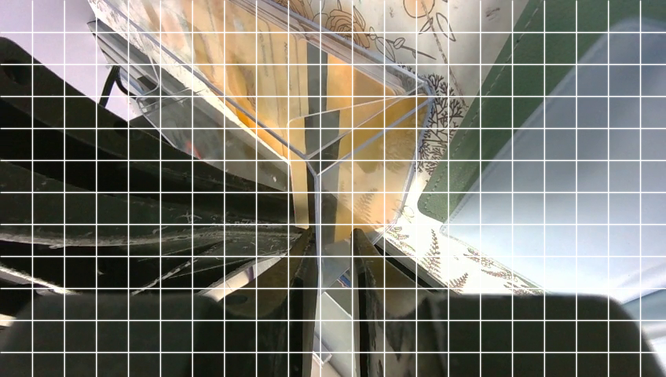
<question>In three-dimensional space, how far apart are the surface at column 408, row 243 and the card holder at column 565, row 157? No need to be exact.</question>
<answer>0.12 meters</answer>
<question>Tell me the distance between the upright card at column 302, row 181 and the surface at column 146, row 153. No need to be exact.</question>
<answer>0.06 meters</answer>
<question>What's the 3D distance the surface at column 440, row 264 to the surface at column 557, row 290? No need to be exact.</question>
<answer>0.07 meters</answer>
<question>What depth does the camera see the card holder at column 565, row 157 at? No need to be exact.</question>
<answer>0.08 meters</answer>
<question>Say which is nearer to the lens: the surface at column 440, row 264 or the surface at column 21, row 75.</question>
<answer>the surface at column 21, row 75</answer>
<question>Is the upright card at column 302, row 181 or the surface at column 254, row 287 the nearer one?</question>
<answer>the surface at column 254, row 287</answer>
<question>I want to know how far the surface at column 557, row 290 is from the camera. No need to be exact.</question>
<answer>0.12 meters</answer>
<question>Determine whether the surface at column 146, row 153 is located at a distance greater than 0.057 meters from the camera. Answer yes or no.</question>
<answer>yes</answer>
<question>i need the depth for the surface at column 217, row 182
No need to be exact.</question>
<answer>0.14 meters</answer>
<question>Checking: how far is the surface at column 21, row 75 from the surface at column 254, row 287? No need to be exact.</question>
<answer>0.10 meters</answer>
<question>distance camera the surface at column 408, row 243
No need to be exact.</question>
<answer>0.20 meters</answer>
